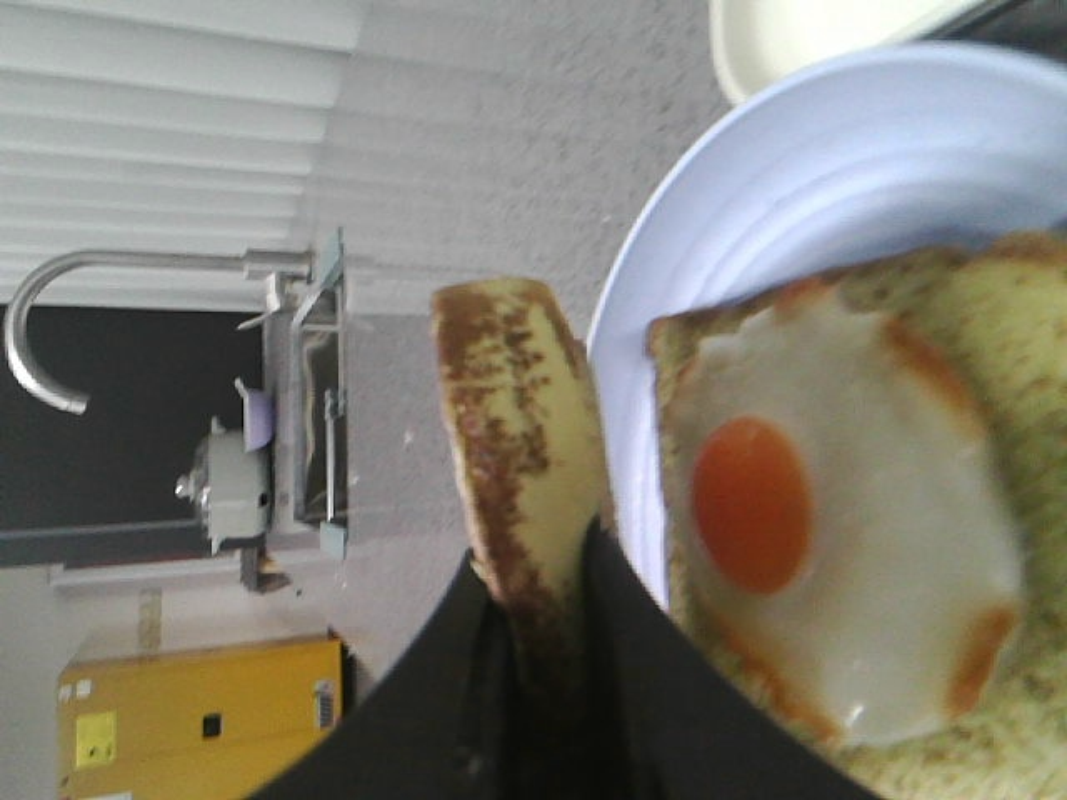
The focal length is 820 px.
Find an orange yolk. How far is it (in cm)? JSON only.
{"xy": [751, 482], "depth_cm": 18.2}
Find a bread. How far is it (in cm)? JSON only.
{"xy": [991, 307], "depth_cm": 14.1}
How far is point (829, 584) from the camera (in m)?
0.16
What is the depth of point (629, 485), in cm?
27.1
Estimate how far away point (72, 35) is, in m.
0.81
